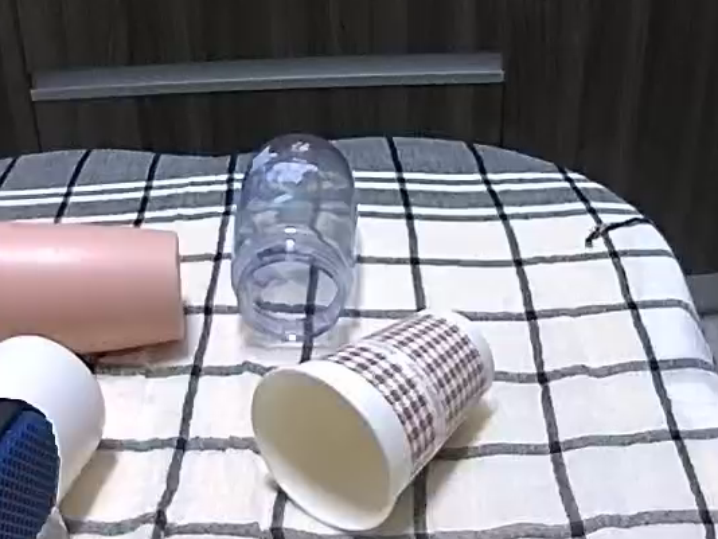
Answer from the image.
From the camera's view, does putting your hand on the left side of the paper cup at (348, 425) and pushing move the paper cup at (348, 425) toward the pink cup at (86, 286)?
No
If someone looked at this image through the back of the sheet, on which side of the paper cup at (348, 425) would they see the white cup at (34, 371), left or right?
Right
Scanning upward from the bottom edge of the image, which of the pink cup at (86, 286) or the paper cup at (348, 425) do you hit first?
The paper cup
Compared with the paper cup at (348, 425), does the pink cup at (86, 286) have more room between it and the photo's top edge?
No
